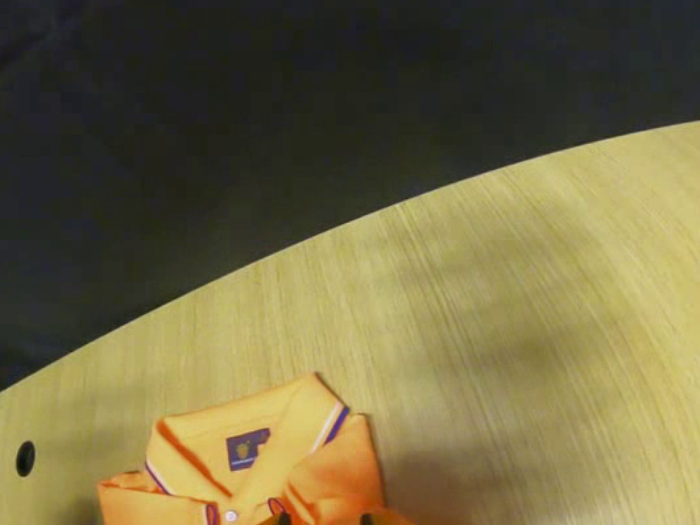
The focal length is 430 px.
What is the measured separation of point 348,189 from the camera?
332 mm

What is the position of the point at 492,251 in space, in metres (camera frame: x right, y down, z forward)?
(0.107, -0.013, 0.308)

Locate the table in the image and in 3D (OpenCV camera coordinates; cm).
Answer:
(657, 388), at (18.5, 7.1, 19.4)

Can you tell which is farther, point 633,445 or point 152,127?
point 152,127

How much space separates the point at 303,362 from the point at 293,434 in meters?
0.068

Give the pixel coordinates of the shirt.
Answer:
(233,520)

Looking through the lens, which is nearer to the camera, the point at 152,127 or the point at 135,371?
the point at 152,127

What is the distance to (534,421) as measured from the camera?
0.210 metres

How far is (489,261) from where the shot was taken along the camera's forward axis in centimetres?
30.2

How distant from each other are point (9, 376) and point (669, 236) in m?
0.752

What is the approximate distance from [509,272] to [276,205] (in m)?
0.183

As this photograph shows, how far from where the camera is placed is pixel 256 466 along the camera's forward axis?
234mm

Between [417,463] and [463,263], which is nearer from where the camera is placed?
[417,463]

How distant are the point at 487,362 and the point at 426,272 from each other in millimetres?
95

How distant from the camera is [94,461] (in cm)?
29.7

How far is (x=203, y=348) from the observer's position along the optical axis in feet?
1.121

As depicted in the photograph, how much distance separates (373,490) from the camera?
0.207m

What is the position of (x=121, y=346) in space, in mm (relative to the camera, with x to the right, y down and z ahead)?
(-238, 90, 389)

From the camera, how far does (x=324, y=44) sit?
23.0 centimetres
